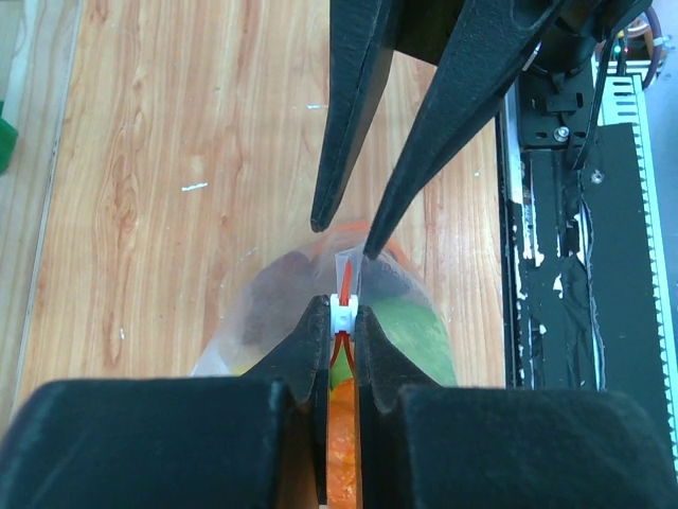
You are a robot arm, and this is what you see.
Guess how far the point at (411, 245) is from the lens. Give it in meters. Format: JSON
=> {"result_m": 0.382}
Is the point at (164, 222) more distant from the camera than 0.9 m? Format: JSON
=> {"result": false}
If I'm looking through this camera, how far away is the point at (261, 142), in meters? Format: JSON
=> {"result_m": 0.412}
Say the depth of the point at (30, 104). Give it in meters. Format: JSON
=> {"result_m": 0.393}
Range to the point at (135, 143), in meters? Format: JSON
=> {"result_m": 0.422}
